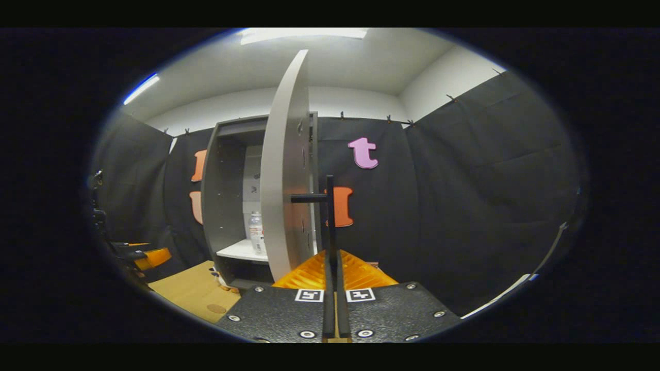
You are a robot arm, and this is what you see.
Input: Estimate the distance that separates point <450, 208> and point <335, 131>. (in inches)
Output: 37.8 in
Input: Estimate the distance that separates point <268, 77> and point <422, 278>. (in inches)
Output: 104.2 in
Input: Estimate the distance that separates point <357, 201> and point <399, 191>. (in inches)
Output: 12.0 in
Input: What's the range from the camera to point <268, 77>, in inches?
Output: 54.1 in
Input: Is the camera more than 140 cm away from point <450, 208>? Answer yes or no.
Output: no
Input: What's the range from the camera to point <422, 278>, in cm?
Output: 84.9 cm
